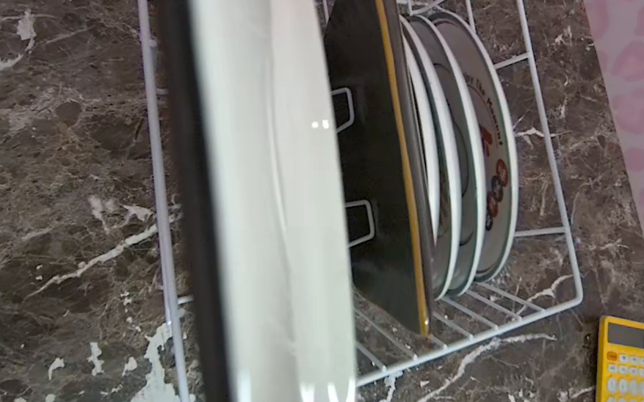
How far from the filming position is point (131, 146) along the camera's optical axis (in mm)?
371

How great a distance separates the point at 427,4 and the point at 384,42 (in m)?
0.344

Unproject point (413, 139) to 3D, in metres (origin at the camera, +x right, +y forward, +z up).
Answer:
(0.041, 0.223, 0.027)

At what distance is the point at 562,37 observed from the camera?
639mm

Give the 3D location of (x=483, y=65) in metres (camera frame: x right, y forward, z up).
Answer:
(0.101, 0.306, 0.081)

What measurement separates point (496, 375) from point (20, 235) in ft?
1.466

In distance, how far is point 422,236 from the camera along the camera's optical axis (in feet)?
0.731

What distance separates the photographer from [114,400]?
0.353m

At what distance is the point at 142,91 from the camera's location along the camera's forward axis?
37.8 cm

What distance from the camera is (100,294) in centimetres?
35.3

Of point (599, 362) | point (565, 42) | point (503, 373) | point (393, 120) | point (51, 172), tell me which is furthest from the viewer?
point (565, 42)

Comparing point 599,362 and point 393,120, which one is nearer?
point 393,120

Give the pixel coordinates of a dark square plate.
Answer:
(374,136)

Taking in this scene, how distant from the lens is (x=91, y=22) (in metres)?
0.365

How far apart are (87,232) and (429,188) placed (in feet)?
0.791

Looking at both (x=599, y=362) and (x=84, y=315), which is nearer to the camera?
(x=84, y=315)

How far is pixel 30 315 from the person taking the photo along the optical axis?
33.2cm

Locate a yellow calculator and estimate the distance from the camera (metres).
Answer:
(622, 387), 0.592 metres

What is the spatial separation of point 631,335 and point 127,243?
1.883 feet
